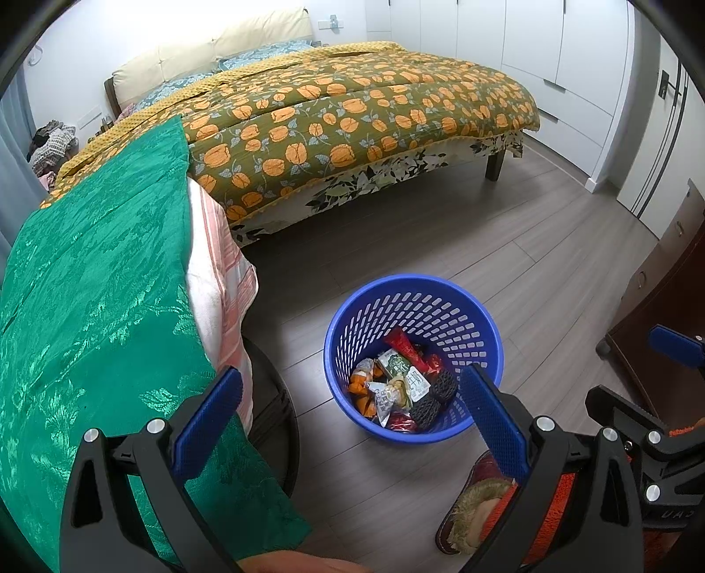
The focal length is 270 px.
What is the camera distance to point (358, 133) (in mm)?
471

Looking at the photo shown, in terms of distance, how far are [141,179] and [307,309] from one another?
505 millimetres

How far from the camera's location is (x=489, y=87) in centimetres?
59.9

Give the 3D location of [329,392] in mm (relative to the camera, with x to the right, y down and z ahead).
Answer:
(-49, 219, 580)

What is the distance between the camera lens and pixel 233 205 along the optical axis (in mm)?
449

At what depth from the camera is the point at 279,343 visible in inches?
25.55

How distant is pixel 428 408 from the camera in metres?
0.458

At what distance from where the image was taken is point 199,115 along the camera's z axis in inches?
17.35

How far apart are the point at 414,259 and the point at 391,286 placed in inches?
14.58

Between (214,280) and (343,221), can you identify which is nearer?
(214,280)

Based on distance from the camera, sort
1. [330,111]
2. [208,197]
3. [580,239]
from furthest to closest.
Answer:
[580,239], [330,111], [208,197]

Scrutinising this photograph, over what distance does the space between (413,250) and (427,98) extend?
1.452ft

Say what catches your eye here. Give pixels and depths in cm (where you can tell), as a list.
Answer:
- bed (353, 109): 46.7 cm
- green cloth (88, 309)

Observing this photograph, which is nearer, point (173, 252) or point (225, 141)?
point (173, 252)

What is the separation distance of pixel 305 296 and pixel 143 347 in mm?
593

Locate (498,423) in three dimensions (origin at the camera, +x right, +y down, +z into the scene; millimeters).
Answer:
(49, 43, 73)

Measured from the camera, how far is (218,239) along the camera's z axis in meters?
0.205

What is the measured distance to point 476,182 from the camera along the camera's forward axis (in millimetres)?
1006
